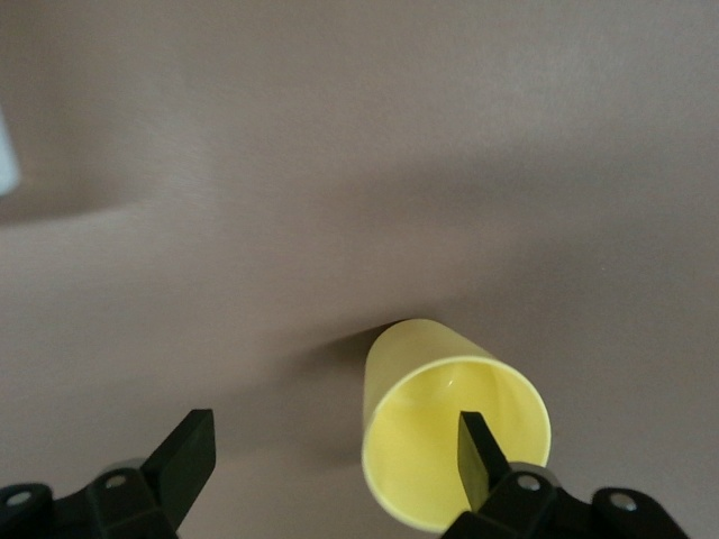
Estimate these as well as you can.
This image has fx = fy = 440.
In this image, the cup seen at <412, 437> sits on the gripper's right.
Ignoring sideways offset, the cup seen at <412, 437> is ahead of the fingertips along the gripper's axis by 5.1 cm.
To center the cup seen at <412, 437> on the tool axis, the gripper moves 3.5 cm right and 2.4 cm down.
